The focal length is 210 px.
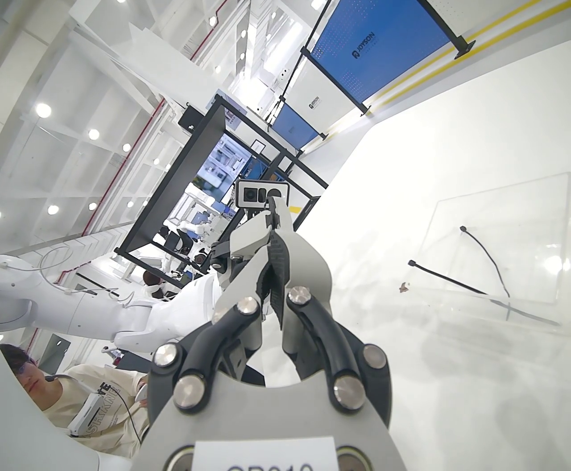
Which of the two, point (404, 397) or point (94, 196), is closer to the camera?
point (404, 397)

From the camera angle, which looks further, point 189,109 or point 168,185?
point 189,109

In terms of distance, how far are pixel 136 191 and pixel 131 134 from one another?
1170 millimetres

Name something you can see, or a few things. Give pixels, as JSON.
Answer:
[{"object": "black zip tie", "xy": [445, 278]}, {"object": "clear tray", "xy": [531, 209]}]

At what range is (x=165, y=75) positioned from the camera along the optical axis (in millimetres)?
2876

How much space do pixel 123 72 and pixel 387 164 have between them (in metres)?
4.69

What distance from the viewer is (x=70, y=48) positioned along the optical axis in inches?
97.52

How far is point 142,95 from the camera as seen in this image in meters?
3.97

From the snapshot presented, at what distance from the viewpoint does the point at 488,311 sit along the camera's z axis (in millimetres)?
154

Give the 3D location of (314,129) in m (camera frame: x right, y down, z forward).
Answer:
(0.416, -1.229, 2.586)

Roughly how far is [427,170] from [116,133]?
210.13 inches

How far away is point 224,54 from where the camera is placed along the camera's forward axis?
4.29 m

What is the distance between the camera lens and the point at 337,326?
73 mm

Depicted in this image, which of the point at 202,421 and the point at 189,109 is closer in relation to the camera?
the point at 202,421

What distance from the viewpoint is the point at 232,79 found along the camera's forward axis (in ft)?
14.70

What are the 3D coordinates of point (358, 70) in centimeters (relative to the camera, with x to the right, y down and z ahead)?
(66.9, -136.8, 177.1)

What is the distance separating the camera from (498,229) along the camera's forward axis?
0.591 ft

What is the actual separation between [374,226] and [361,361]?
298 millimetres
